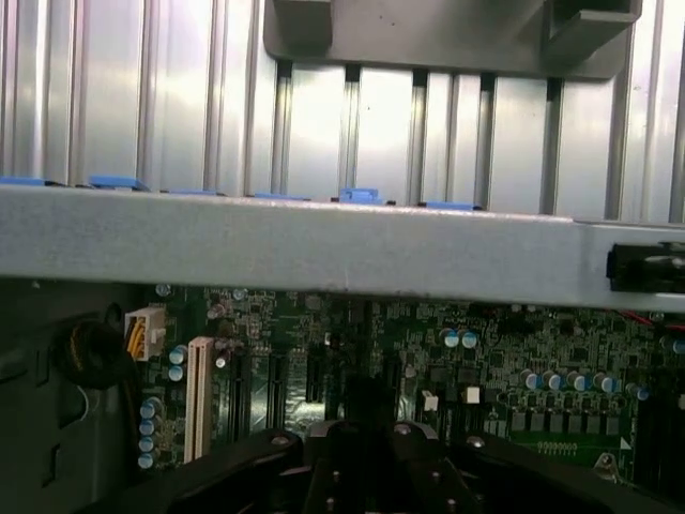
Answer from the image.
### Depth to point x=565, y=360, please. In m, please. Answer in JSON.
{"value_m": 0.230}

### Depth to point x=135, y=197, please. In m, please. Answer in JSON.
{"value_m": 0.077}

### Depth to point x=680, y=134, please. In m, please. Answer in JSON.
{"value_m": 0.248}

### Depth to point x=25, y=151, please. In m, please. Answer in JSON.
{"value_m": 0.237}

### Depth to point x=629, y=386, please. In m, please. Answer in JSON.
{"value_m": 0.229}

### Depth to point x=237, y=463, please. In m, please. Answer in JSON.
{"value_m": 0.089}

